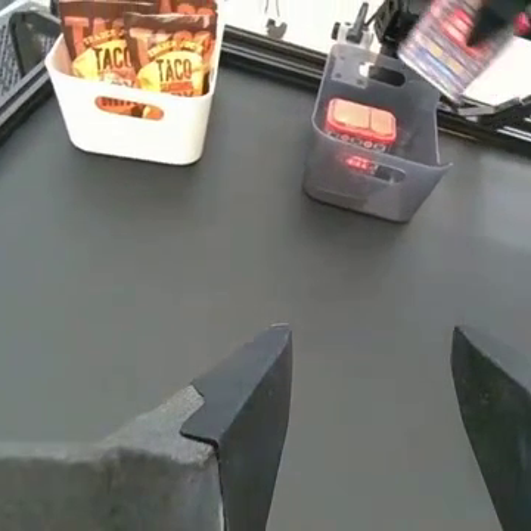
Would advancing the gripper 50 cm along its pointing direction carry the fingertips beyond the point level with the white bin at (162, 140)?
yes

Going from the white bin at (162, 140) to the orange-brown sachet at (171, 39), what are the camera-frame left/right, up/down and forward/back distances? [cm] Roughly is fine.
1 to the right, 9 up, 2 back

